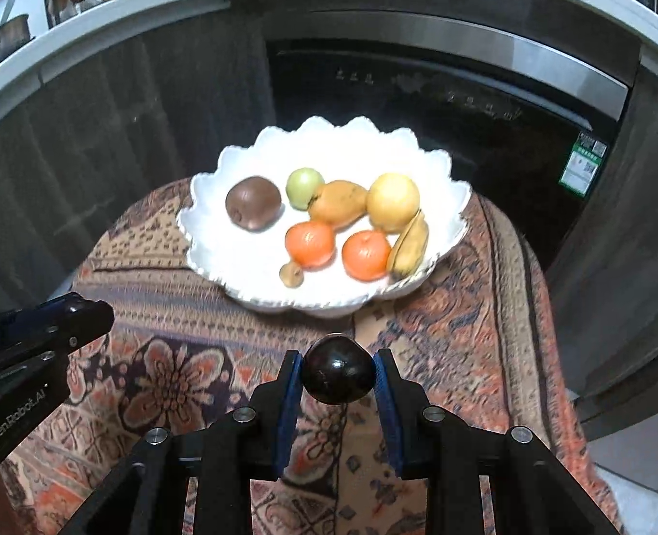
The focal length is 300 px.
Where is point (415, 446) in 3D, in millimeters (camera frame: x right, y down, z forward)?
(22, 46, 65)

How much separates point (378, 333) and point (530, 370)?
143 mm

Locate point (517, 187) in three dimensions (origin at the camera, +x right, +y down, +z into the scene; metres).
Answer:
(0.276, -0.121, 0.363)

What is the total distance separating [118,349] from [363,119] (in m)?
0.395

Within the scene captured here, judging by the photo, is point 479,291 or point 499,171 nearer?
point 479,291

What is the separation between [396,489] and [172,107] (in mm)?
609

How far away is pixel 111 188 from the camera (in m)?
0.401

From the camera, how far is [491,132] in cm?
33.8

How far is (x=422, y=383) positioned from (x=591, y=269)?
1.240 ft

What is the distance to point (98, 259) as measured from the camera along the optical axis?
1.081 feet

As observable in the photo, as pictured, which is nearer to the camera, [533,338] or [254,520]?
[254,520]

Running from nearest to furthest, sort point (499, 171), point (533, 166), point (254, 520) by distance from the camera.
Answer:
point (254, 520) < point (533, 166) < point (499, 171)

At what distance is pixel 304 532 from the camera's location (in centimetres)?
14.3

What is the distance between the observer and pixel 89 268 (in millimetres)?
318

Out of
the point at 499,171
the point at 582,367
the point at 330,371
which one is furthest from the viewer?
the point at 582,367

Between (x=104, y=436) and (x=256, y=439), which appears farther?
(x=104, y=436)

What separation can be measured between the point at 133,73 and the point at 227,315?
1.404 feet

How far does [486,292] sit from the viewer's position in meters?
0.261

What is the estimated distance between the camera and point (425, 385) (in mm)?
211

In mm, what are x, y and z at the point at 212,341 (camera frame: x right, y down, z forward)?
(-106, 66, 250)

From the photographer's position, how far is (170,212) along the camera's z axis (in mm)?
380

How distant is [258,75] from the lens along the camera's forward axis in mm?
515

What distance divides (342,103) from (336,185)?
259mm
